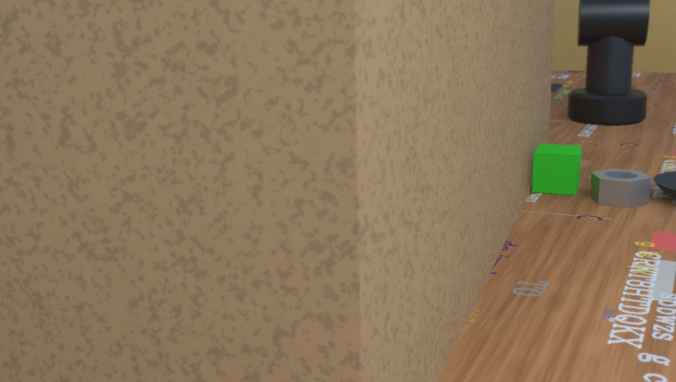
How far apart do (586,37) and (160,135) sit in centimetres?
79.2

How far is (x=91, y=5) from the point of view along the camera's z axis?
238 mm

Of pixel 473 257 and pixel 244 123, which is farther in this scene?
pixel 473 257

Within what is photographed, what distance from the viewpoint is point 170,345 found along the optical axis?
0.849ft

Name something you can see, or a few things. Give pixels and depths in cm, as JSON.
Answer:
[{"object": "block", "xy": [556, 169], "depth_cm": 63.3}, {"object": "nut", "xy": [620, 188], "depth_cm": 59.9}]

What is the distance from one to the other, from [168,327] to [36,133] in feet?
0.247

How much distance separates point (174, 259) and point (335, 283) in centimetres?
5.3

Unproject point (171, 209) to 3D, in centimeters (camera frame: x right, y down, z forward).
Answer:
(-5.1, 0.6, 24.6)

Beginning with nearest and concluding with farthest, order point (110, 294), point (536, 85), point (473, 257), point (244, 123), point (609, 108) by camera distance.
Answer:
point (244, 123) < point (110, 294) < point (473, 257) < point (536, 85) < point (609, 108)

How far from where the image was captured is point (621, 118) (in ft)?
3.054

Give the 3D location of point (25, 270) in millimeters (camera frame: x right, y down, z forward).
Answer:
(-106, 27, 272)

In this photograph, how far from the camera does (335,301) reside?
23.4 centimetres

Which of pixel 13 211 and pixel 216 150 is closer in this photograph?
pixel 216 150

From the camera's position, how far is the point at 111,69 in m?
0.241

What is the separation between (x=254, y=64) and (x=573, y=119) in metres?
0.804

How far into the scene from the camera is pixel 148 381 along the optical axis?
26.6 cm

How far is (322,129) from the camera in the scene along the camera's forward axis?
0.223 m

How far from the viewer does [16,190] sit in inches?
10.42
